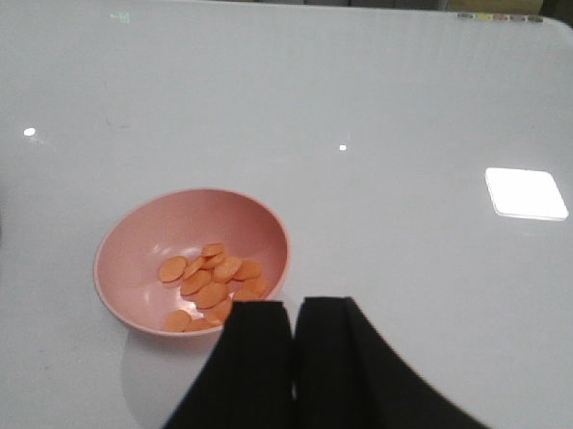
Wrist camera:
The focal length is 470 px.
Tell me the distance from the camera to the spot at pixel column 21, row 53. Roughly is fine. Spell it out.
Twenty-six inches
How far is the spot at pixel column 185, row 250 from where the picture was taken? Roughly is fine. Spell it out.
Fifteen inches
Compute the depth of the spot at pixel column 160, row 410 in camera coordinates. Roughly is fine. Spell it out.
Twelve inches
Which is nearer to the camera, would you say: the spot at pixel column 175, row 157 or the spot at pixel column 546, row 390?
The spot at pixel column 546, row 390
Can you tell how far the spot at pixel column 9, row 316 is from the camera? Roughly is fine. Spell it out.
Fourteen inches
